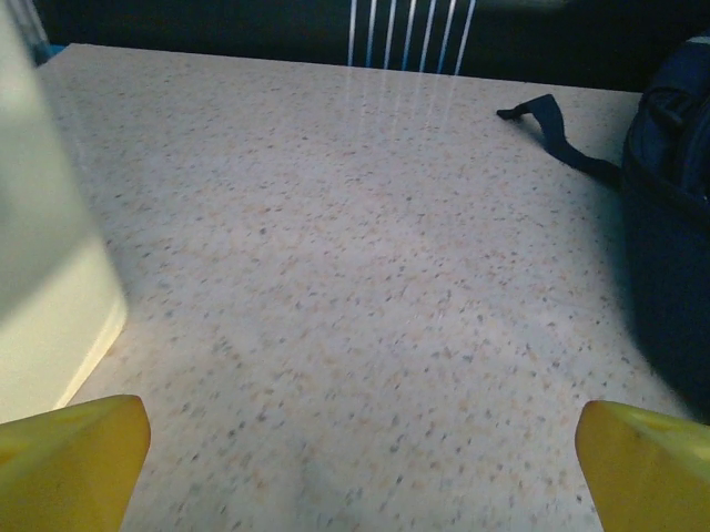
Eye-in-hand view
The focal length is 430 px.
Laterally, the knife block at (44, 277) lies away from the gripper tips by 10.6 centimetres to the left.
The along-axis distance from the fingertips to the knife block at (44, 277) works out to 5.7 centimetres.
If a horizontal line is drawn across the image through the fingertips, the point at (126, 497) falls below it.
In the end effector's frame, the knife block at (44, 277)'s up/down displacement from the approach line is 0.4 centimetres up.
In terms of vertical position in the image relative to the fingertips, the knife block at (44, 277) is further up.
